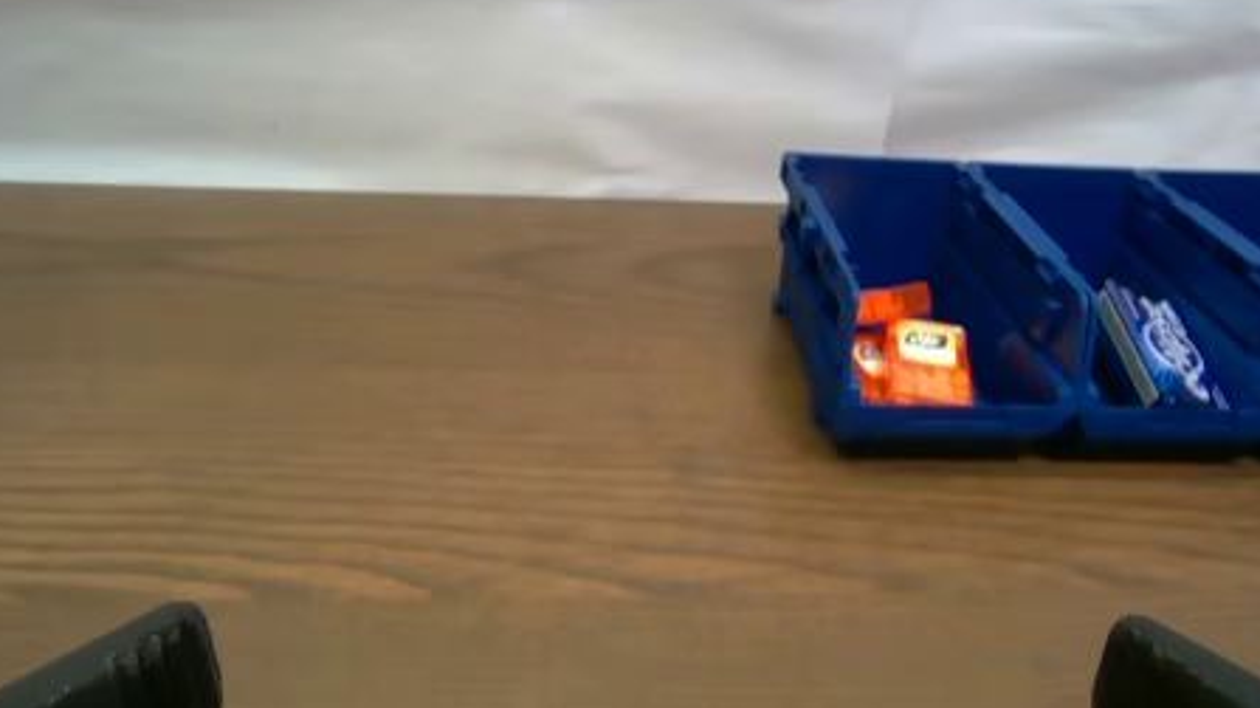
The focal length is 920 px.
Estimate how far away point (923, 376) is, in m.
0.403
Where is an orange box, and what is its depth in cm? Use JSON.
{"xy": [928, 348], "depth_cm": 41.3}
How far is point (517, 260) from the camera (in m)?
0.542
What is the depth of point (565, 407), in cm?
42.1
